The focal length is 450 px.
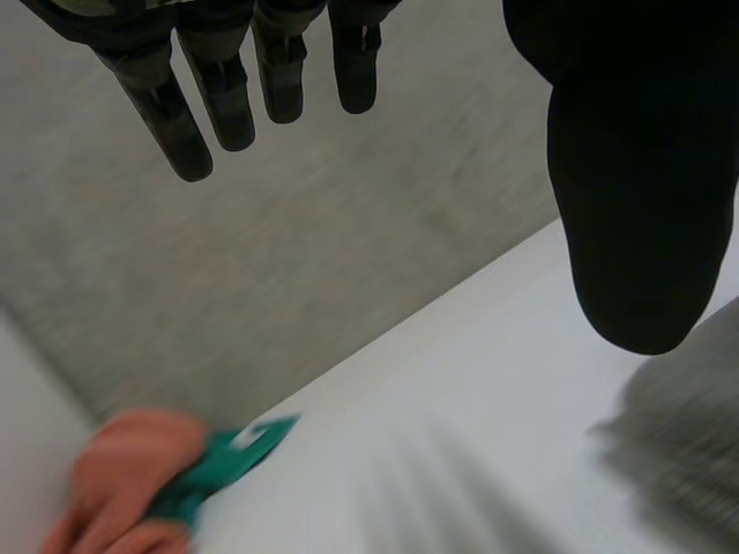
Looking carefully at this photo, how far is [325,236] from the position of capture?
2.273ft

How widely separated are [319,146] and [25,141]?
0.395 m

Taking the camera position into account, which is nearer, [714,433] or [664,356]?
[714,433]

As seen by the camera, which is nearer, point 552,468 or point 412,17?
point 552,468

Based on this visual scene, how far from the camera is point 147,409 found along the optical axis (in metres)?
0.673

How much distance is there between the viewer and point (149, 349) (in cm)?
66.4

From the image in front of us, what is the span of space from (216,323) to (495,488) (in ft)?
1.646

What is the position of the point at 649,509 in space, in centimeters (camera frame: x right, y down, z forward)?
(13.8, 11.3, 22.2)

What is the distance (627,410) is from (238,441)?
481 mm

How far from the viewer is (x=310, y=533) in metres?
0.357

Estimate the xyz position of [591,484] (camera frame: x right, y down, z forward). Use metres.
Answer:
(0.125, 0.115, 0.254)

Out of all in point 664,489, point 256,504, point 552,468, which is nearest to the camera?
point 664,489

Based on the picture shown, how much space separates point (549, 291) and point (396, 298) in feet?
0.873

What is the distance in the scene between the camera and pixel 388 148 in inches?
27.39

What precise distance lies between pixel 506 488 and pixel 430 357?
10.02 inches

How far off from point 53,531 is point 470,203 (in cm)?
67.7

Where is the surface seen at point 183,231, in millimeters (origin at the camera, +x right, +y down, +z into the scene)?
(-272, -72, 655)

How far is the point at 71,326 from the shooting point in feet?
2.105

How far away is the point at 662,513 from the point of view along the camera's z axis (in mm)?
218

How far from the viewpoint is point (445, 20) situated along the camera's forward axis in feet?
2.261

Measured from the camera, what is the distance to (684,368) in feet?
0.958

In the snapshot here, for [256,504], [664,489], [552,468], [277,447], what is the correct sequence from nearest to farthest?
[664,489] → [552,468] → [256,504] → [277,447]
